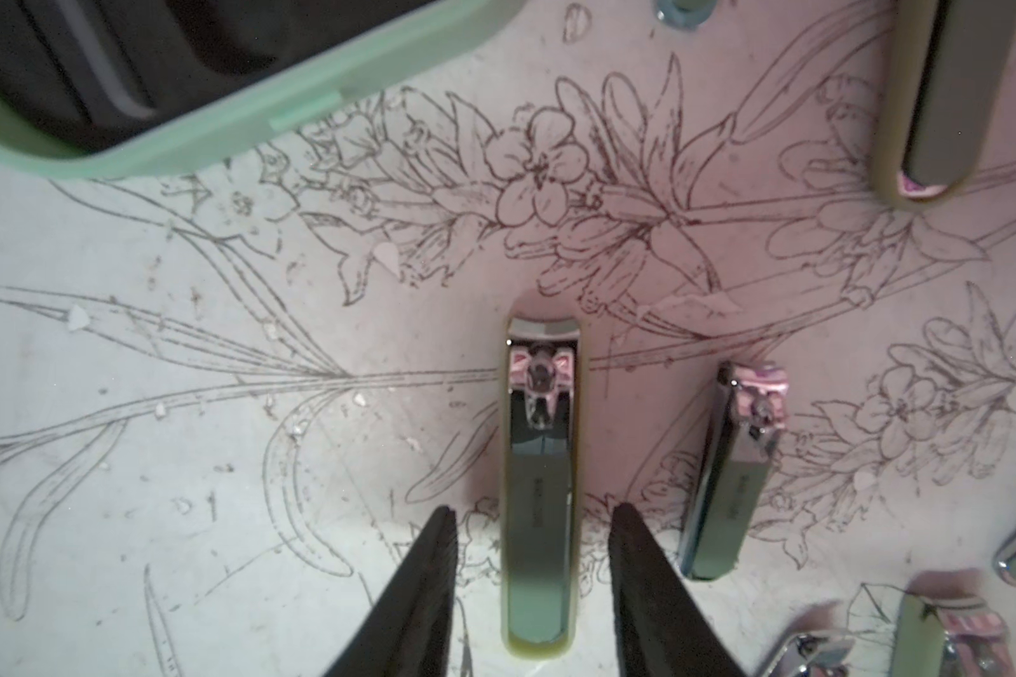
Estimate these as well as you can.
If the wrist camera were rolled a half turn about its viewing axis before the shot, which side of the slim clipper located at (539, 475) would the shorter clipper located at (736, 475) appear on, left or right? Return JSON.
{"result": "left"}

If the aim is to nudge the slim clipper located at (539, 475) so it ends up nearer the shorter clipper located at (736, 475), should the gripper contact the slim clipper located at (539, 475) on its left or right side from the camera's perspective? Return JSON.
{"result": "left"}

